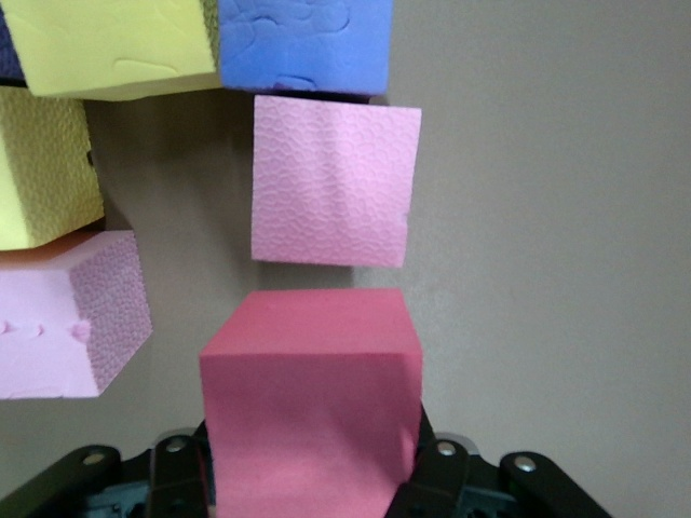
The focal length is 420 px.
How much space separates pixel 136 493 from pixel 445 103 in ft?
0.64

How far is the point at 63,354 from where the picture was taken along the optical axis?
0.575 ft

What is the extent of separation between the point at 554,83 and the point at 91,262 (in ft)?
0.76

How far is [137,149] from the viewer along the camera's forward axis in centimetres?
20.3

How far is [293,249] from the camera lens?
6.40 inches

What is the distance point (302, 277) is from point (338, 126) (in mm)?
102

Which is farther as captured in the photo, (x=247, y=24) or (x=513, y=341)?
(x=513, y=341)

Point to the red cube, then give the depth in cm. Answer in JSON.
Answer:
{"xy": [309, 400], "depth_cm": 11.0}

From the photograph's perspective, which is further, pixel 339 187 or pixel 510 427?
pixel 510 427

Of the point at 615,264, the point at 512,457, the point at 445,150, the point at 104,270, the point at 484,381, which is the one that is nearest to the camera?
the point at 512,457

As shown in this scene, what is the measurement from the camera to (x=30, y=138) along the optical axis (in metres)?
0.16

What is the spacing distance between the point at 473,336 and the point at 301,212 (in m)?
0.14

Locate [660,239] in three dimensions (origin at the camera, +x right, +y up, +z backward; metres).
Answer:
(0.175, 0.014, -0.233)

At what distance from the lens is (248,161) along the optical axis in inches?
8.18

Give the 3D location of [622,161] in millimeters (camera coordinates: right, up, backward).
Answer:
(143, 54, -217)

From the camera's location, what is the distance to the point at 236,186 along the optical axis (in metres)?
0.21

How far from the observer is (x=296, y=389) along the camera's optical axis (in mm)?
109

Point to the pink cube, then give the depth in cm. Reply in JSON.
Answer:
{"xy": [336, 178], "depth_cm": 15.4}

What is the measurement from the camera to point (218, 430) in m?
0.11
